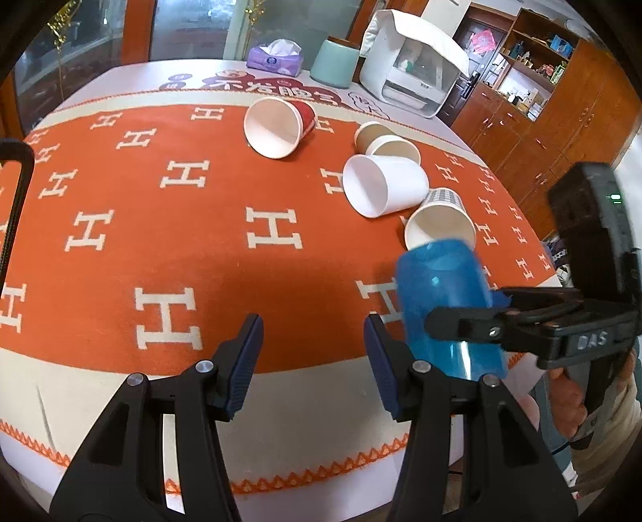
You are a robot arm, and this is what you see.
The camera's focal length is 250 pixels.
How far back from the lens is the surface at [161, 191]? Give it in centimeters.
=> 19.6 cm
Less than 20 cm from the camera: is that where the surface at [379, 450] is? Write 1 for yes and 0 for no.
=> 1
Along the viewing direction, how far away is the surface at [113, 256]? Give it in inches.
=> 5.8 in
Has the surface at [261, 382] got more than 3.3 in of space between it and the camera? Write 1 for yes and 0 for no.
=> 1
